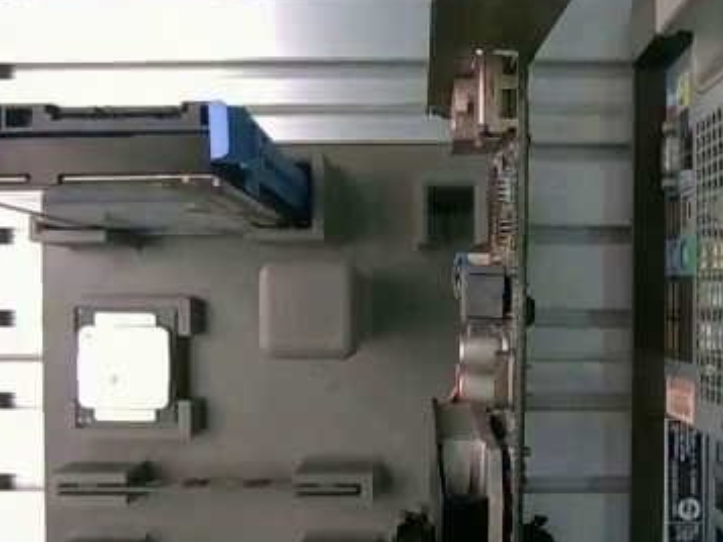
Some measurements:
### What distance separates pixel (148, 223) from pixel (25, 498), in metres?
Close to 0.163 metres.

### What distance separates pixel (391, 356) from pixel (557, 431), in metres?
Close to 0.087 metres.

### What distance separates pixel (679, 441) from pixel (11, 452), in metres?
Close to 0.319 metres.

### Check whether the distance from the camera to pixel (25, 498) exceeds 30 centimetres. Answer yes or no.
Yes

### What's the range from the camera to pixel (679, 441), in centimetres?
34.8 centimetres, roughly.

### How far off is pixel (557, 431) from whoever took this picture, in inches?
Pixel (557, 431) sits about 14.6 inches away.

